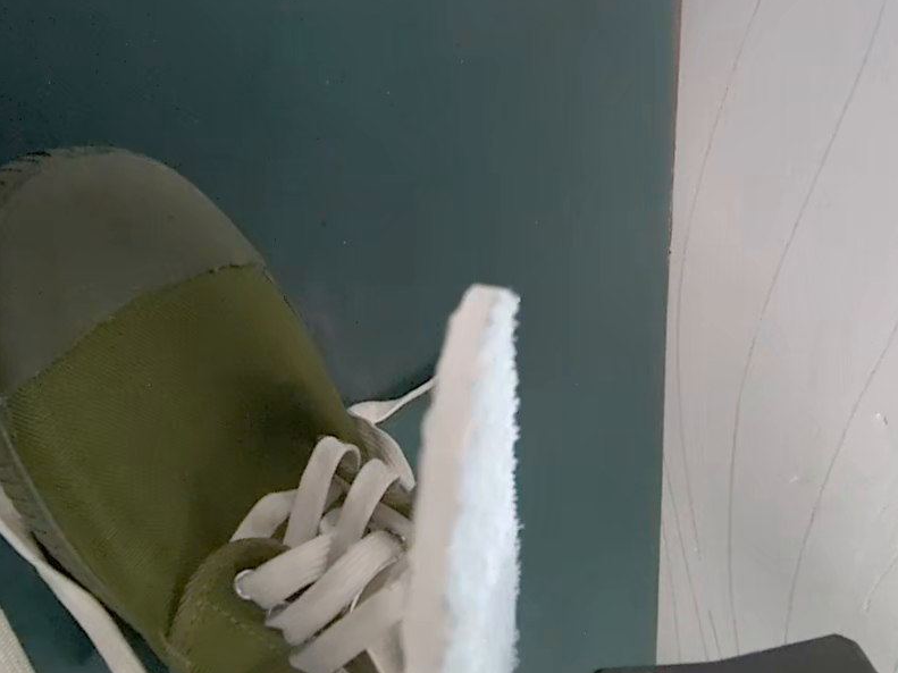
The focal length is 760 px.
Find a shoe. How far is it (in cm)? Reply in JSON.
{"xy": [192, 472], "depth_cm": 20.6}
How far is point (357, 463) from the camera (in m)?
0.221
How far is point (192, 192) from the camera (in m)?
0.213
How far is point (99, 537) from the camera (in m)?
0.189
